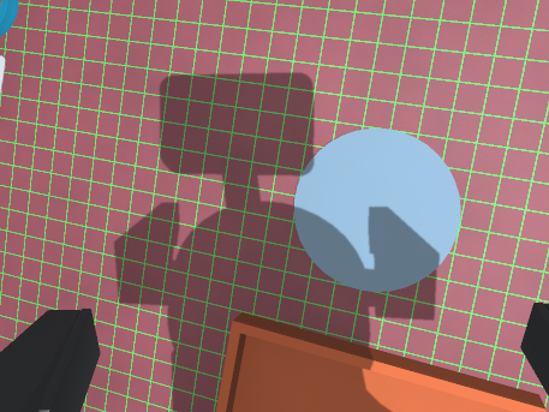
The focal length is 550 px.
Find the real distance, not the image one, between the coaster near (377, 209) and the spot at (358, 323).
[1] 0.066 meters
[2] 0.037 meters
1
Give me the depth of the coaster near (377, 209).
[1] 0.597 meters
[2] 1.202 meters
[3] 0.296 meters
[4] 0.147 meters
3
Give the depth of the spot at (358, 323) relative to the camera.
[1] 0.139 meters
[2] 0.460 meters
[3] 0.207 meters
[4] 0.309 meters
4
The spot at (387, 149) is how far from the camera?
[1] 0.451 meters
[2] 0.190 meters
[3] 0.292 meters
3
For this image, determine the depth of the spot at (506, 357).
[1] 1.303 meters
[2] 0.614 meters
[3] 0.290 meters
3
